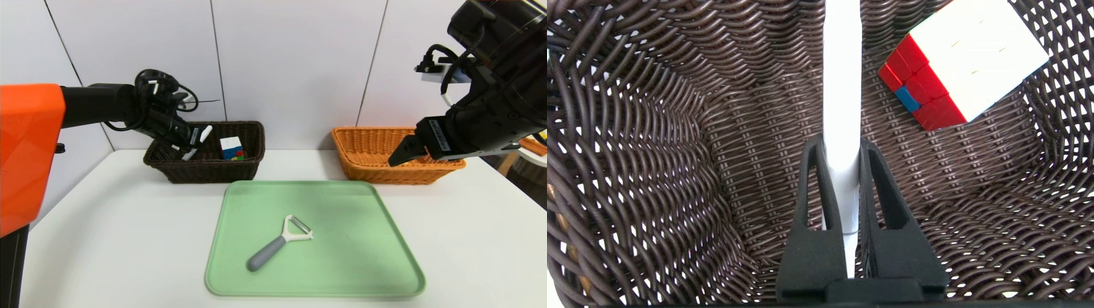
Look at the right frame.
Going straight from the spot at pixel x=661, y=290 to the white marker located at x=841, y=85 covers 4.8 in.
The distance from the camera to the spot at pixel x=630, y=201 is 4.8 in.
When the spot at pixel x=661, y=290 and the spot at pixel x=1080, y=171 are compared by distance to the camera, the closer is the spot at pixel x=661, y=290.
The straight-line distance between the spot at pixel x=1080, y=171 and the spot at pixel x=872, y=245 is 7.4 in.
